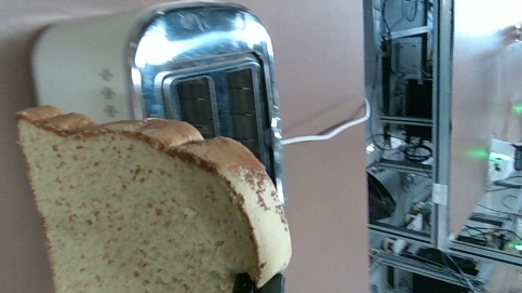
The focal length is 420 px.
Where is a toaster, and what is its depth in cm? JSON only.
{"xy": [191, 61], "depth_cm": 31.3}
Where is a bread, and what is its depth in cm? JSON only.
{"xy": [156, 211], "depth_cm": 16.7}
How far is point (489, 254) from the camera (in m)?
1.546
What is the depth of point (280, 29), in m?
0.672
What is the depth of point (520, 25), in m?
2.187
